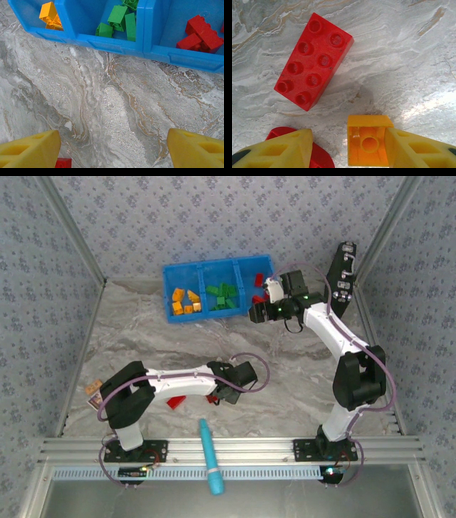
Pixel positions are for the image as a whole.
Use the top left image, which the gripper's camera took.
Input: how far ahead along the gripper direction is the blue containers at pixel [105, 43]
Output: 19.2 cm.
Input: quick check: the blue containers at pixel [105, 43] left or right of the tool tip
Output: Left.
